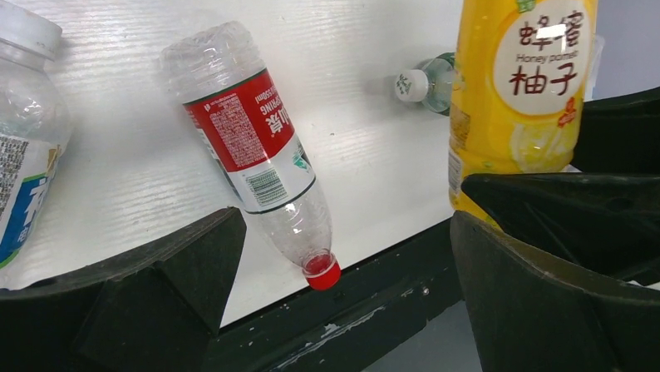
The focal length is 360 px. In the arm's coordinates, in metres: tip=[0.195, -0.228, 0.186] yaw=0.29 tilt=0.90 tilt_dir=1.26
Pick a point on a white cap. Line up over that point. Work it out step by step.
White cap: at (27, 30)
Spot straight below the gripper: (250, 173)
Gap right in the image: about -0.107 m
Gap up in the image: about 0.083 m
Image right, in the arm's axes = (cos(yaw), sin(yaw)) = (cos(0.29), sin(0.29)) = (0.958, 0.286)
Image up, in the arm's axes = (-sin(yaw), cos(yaw)) = (-0.286, 0.958)
Move = gap right * image right + gap up * image up = -0.107 * (0.958, 0.286) + 0.083 * (-0.286, 0.958) = (-0.126, 0.049) m
New position = tip + move = (0.195, -0.228) + (-0.126, 0.049) = (0.069, -0.179) m
Distance to move = sqrt((-0.126)^2 + 0.049^2) = 0.135 m
Lined up before the move (within 0.02 m)? 0.135 >= 0.02, so no
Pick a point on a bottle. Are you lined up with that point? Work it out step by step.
Bottle: at (214, 70)
Spot straight below the gripper: (250, 173)
Gap right in the image: about -0.021 m
Gap up in the image: about 0.067 m
Image right, in the arm's axes = (cos(yaw), sin(yaw)) = (cos(0.29), sin(0.29)) = (0.958, 0.286)
Image up, in the arm's axes = (-sin(yaw), cos(yaw)) = (-0.286, 0.958)
Move = gap right * image right + gap up * image up = -0.021 * (0.958, 0.286) + 0.067 * (-0.286, 0.958) = (-0.039, 0.058) m
New position = tip + move = (0.195, -0.228) + (-0.039, 0.058) = (0.156, -0.170) m
Distance to move = sqrt((-0.039)^2 + 0.058^2) = 0.070 m
Lined up (within 0.02 m)? 0.070 >= 0.02, so no
